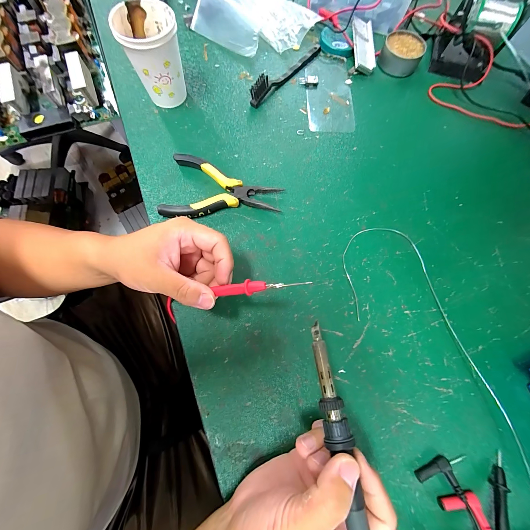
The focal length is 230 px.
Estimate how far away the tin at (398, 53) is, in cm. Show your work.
Opposite edges: (411, 31), (392, 77)
Real size parallel to the image plane ≈ 8.0 cm
Apparent size = √((411 - 392)² + (77 - 31)²) = 50 px
Distance from the camera = focal length × real size / apparent size = 230 × 8.0 / 50 = 36.8 cm
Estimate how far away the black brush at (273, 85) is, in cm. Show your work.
Opposite edges: (250, 104), (318, 45)
Real size parallel to the image plane ≈ 13.8 cm
Apparent size = √((318 - 250)² + (104 - 45)²) = 90 px
Distance from the camera = focal length × real size / apparent size = 230 × 13.8 / 90 = 35.3 cm
